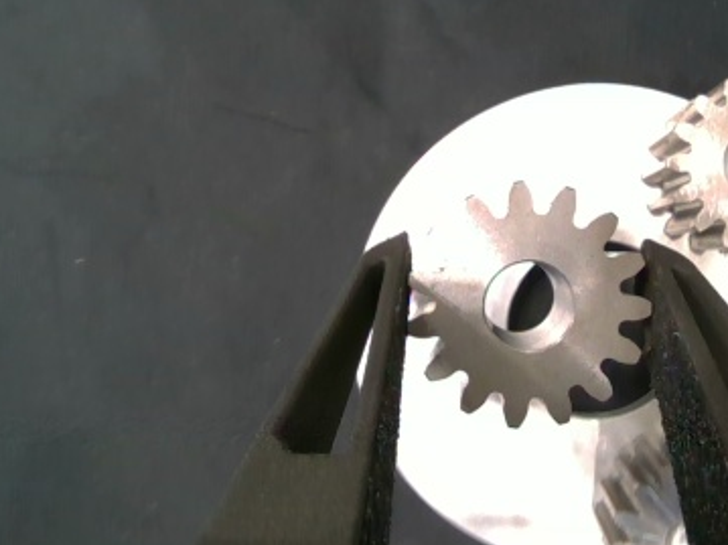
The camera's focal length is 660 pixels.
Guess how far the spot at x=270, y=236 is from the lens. The spot at x=270, y=236 sits about 7.8 in away.
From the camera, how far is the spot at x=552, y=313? I'd say 4.7 in.
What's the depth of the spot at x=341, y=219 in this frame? Its depth is about 7.7 in.
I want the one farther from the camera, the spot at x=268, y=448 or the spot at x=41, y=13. That's the spot at x=41, y=13.
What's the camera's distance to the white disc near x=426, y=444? The camera is 7.2 in from the white disc near x=426, y=444.
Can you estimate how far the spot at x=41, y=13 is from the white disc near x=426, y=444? Around 6.7 in, point to point.
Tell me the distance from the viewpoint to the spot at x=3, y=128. That's 8.4 in.
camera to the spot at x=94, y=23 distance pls Approximately 8.2 in.
